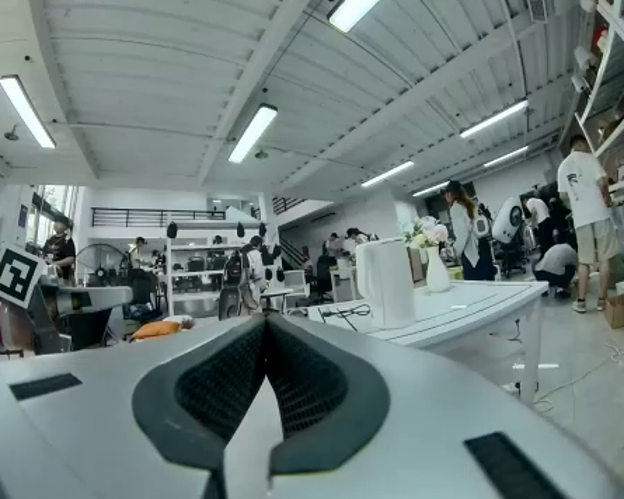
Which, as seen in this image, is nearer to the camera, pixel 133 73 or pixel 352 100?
pixel 133 73

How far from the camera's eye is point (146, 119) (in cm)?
183.8

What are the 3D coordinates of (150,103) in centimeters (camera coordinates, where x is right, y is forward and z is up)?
(-181.9, 161.2, 166.6)

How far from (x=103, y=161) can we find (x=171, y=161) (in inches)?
50.64

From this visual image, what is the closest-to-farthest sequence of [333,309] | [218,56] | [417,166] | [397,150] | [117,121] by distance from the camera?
[333,309] < [218,56] < [117,121] < [397,150] < [417,166]

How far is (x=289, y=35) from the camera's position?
132.7 cm

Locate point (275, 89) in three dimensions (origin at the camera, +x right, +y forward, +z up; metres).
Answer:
(-0.350, 1.974, 1.829)

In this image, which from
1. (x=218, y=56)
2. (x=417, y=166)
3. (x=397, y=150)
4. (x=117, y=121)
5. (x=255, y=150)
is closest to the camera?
(x=218, y=56)

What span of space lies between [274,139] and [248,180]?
1622 mm

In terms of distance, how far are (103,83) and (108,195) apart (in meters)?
6.058

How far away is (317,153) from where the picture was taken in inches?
147.25

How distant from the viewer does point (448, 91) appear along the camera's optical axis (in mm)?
2391

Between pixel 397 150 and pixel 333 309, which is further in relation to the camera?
pixel 397 150

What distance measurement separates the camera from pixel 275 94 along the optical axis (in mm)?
2066

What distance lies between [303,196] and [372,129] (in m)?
2.526

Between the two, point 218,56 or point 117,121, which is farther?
point 117,121

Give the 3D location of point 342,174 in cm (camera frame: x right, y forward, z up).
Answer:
(77.5, 488.5, 175.2)

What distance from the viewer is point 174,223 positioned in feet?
9.691

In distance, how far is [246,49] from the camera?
1.372 metres

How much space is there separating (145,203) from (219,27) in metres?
6.576

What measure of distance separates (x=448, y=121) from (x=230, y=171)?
424.6 cm

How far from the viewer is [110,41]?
72.9 centimetres

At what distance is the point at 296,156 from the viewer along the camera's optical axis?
3.702 meters
